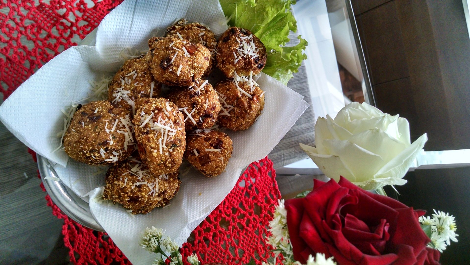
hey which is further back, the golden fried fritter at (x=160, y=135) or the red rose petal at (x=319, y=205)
golden fried fritter
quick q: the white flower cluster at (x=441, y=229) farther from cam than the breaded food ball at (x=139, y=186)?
No.
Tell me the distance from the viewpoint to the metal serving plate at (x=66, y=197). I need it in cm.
24.4
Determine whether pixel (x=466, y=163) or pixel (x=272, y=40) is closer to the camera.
pixel (x=272, y=40)
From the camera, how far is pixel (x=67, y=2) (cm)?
27.0
